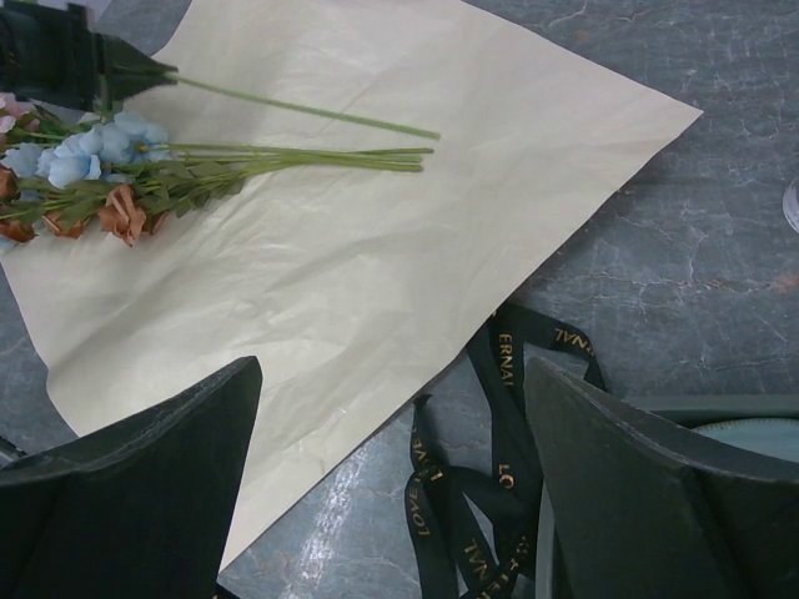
- If one arm comes in from the left edge of the photo and another from the right, which arm is farther from the rust rose located at x=122, y=217, right or left?
A: left B: right
- B
- If the rust rose located at x=122, y=217 slid straight away from the gripper, which way would it move across this image, right or left?
A: left B: right
- A
